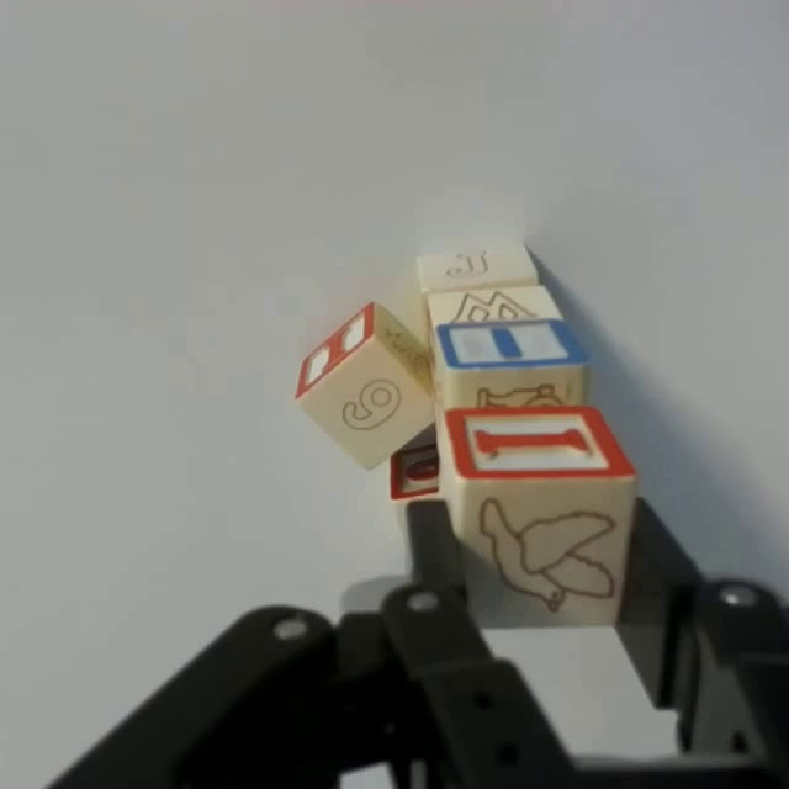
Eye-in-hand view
Operator: I'm curious how wide the small pale wooden cube is. Tell me briefly.
Robot: The small pale wooden cube: about 3.1 centimeters.
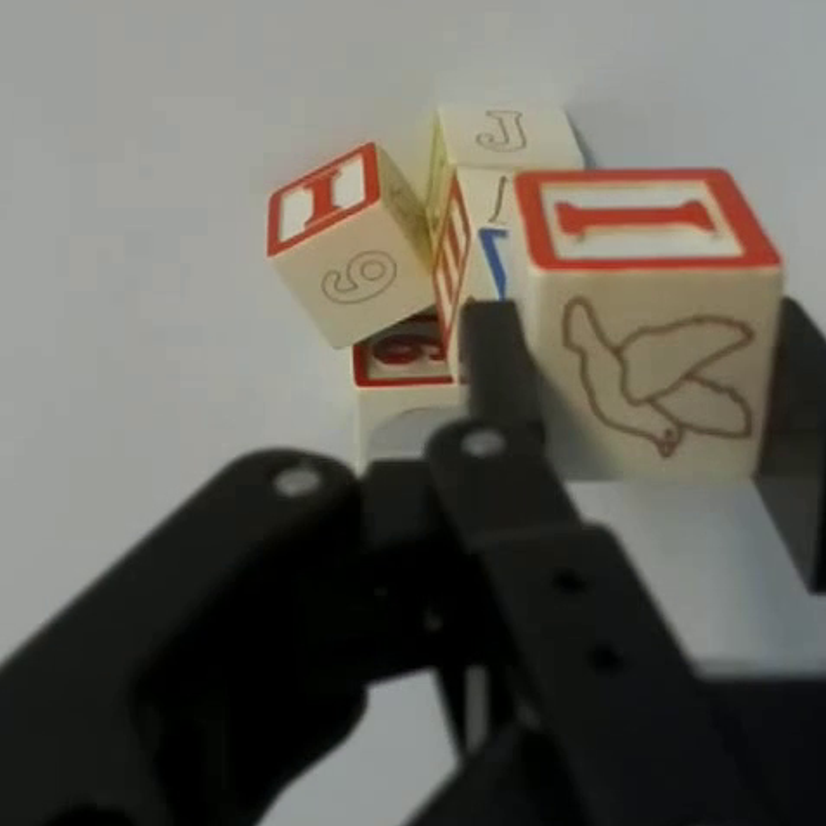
Operator: I'm curious how wide the wooden letter cube is. Tell me briefly.
Robot: The wooden letter cube: about 3.1 centimeters.
